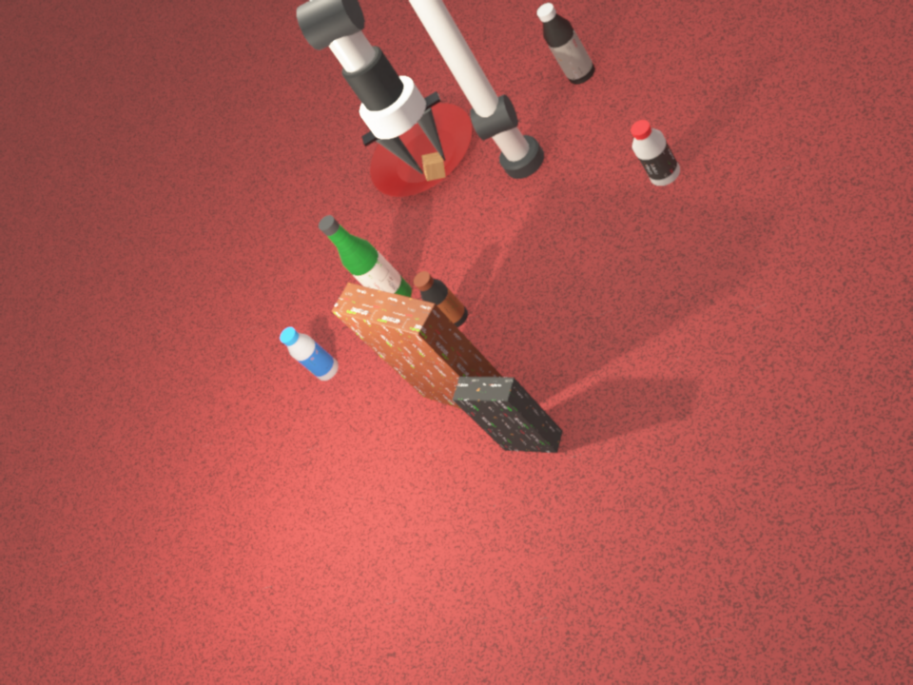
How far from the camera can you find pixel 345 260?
1889mm

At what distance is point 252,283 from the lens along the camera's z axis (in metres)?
2.23

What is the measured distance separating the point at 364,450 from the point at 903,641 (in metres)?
0.89

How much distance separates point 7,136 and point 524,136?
5.667ft

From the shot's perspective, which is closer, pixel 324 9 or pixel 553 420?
pixel 324 9

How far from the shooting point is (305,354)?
192.6cm

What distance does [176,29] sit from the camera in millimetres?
2911

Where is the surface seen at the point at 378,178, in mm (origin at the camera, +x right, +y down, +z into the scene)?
(-151, -319, 2174)

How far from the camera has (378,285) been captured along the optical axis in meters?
1.94

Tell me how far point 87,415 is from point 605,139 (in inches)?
46.08

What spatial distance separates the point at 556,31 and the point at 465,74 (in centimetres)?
22.5

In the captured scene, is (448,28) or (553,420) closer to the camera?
(553,420)

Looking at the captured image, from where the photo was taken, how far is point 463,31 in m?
2.31

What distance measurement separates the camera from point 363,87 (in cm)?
144.8

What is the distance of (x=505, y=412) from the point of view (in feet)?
5.21

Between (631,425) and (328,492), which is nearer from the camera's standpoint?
(631,425)

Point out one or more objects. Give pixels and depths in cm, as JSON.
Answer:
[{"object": "bottle", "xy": [364, 260], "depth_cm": 188.8}]

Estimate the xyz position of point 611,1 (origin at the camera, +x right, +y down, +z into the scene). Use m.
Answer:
(0.295, -0.652, 2.139)
